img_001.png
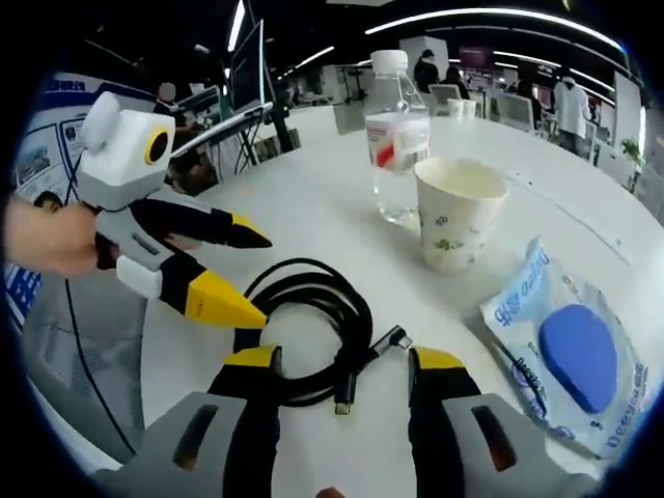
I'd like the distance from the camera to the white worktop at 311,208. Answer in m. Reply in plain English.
Maybe 0.287 m.
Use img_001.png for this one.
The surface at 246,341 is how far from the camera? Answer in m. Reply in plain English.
Roughly 0.146 m from the viewpoint.
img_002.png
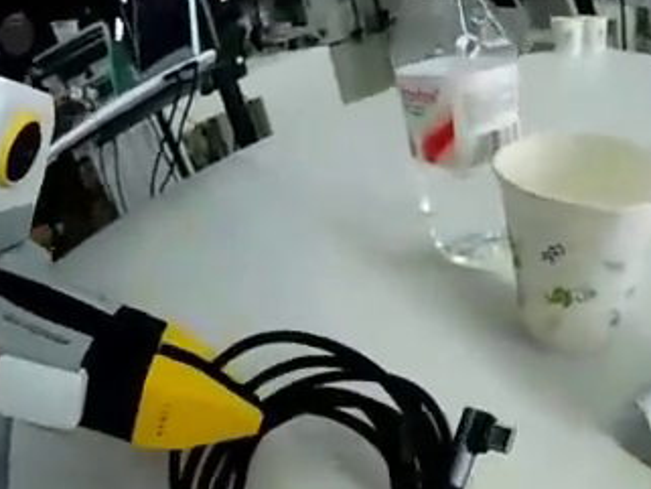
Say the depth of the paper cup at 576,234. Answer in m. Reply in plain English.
Maybe 0.125 m.
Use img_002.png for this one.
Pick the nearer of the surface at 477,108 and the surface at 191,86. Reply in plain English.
The surface at 477,108, it seems.
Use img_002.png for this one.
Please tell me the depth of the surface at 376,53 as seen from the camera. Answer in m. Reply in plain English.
Estimated at 4.707 m.
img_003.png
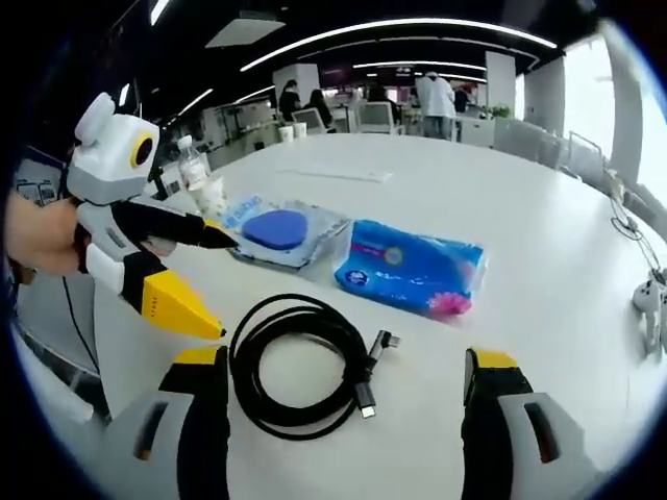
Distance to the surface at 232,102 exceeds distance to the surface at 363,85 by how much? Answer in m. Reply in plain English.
I'd say 1.316 m.
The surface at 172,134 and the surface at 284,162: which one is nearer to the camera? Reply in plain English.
That would be the surface at 284,162.
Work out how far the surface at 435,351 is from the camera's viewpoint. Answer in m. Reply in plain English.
About 0.149 m from the camera.
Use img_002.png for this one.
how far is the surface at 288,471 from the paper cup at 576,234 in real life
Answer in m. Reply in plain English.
0.144 m
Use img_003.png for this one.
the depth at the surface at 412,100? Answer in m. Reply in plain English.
About 2.605 m from the camera.
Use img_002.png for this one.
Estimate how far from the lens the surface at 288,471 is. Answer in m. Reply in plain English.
About 0.158 m.
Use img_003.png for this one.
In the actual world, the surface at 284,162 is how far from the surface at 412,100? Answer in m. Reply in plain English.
It comes to 3.063 m.
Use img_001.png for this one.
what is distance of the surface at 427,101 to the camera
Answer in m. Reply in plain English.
Its depth is about 2.292 m.
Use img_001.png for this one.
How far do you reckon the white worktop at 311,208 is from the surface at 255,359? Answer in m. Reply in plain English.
About 0.227 m, straight-line.
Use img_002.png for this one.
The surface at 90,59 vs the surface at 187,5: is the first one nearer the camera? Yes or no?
No.
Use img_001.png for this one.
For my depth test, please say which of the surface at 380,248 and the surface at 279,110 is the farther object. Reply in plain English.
the surface at 279,110
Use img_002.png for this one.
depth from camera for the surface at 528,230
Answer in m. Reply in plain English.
About 0.143 m.
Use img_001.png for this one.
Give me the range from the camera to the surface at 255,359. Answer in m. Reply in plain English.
The camera is 0.089 m from the surface at 255,359.
